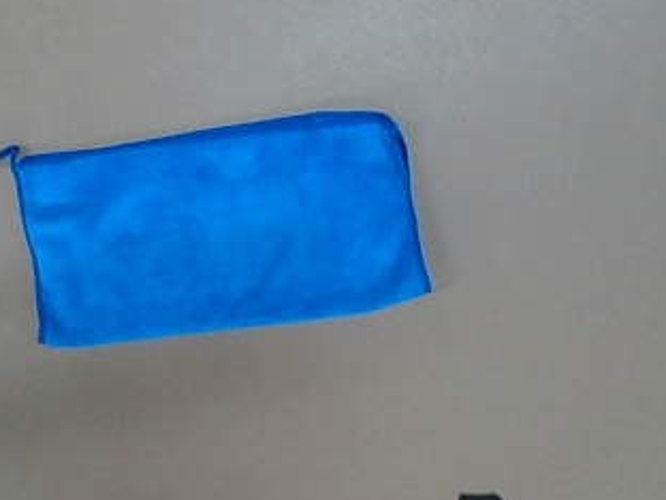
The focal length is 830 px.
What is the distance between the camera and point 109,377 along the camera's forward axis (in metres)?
0.635

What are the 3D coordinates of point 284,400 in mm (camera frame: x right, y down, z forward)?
(-38, 116, 645)

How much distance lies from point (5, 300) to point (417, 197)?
32.3cm

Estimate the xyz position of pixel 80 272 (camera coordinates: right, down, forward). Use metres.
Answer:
(-0.193, 0.017, 0.618)

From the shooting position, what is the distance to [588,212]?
62.8cm

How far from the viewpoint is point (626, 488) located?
0.671 meters

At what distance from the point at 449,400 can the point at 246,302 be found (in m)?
0.174

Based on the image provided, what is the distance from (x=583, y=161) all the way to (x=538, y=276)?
0.301ft

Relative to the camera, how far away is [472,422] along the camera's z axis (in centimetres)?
65.5

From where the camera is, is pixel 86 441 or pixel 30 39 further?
pixel 86 441

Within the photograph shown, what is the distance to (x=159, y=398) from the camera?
64.0 cm

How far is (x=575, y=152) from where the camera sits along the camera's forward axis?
0.619 m

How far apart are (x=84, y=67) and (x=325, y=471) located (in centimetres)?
36.0

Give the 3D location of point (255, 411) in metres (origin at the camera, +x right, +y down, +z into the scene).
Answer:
(-0.061, 0.125, 0.646)

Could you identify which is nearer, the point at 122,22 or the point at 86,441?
the point at 122,22

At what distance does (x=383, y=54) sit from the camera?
0.599m

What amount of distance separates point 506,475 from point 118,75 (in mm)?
427

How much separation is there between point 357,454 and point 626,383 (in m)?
0.213

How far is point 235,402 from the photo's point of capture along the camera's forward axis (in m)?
0.644

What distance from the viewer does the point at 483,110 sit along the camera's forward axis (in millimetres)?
610
